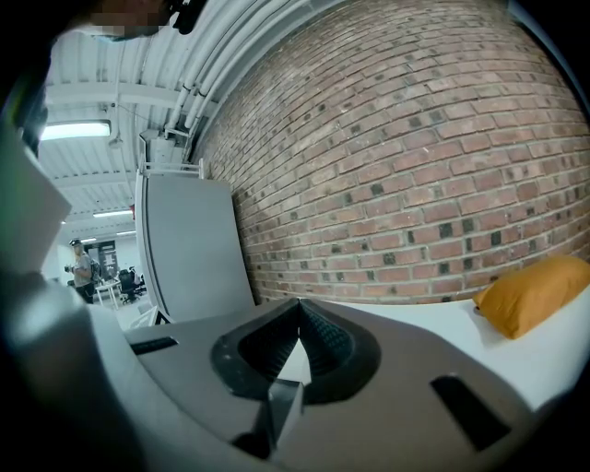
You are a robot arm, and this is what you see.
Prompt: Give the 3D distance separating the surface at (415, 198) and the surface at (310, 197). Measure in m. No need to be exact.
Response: 0.38 m or so.

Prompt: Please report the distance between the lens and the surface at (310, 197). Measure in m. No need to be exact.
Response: Somewhere near 0.57 m.

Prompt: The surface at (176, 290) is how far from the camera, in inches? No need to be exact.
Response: Its depth is about 20 in.

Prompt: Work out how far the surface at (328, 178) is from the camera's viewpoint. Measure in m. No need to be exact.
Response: I'd say 0.51 m.

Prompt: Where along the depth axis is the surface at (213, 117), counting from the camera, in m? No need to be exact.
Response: About 1.19 m.

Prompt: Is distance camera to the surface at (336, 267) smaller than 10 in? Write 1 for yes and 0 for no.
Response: 0

